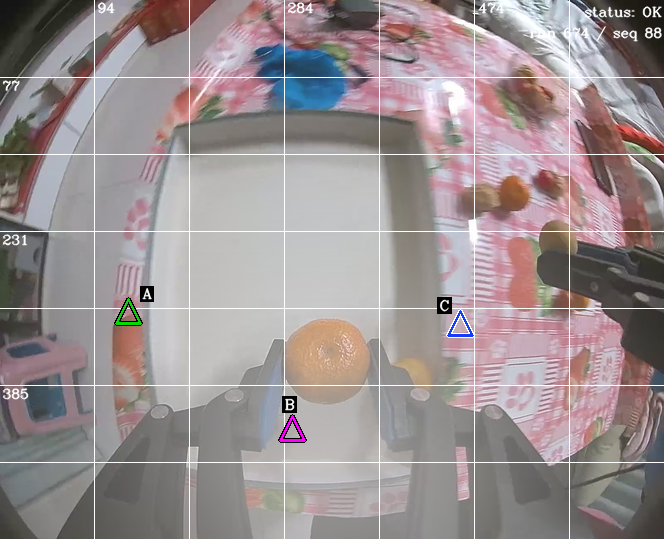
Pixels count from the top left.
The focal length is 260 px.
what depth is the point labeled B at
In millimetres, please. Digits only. 176
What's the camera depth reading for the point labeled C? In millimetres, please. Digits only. 191
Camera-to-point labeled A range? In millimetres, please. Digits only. 162
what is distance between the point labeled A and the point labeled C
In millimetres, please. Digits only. 274
